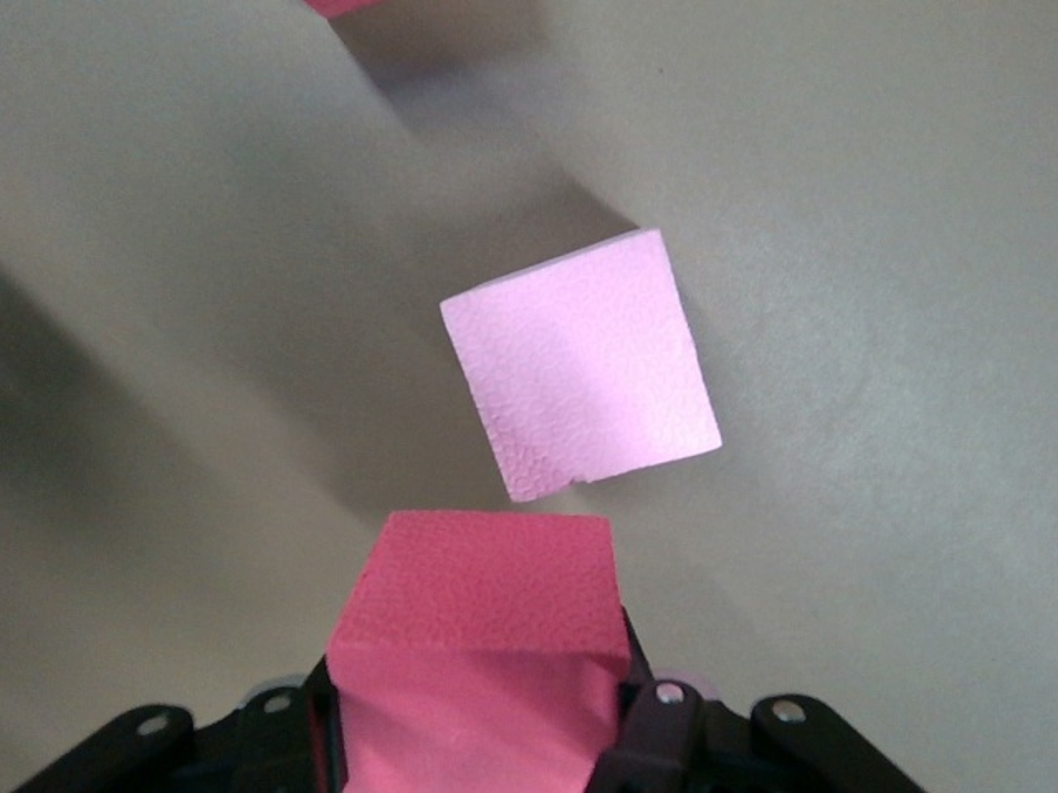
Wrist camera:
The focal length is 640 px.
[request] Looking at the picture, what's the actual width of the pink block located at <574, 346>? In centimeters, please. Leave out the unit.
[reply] 5.9
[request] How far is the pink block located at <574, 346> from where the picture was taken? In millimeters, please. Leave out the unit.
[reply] 167
